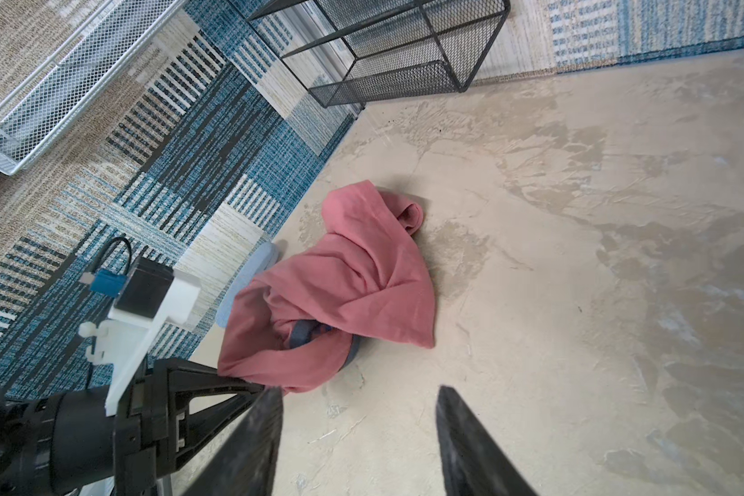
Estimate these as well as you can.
**Compute the distance along the gripper's forward axis from the finger tips to the cloth at [356, 283]. Tell me briefly.**
About 0.20 meters.

